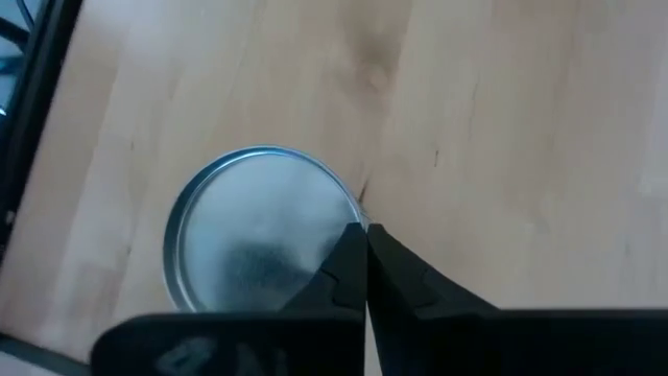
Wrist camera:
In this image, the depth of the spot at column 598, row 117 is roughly 18.7 cm.
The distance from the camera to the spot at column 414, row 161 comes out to 20.1 cm.
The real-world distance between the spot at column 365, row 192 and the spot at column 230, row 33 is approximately 14.2 cm.
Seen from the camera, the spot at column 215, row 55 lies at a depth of 22.9 cm.
